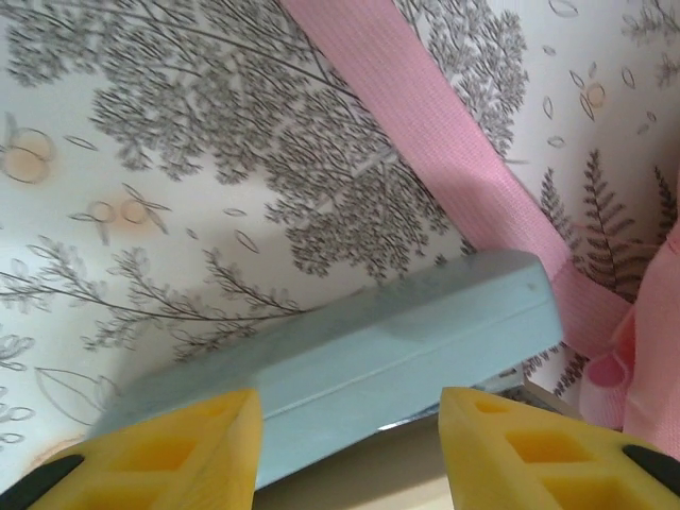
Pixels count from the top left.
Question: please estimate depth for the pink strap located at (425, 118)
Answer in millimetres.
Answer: I'd estimate 132 mm.

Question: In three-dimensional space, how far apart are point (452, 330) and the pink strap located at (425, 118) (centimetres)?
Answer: Straight line: 7 cm.

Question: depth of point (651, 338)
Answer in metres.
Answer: Somewhere near 0.12 m.

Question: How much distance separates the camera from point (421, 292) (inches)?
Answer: Close to 5 in.

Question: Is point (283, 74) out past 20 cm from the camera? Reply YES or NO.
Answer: NO

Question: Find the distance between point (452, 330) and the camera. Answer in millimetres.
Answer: Point (452, 330) sits about 111 mm away.

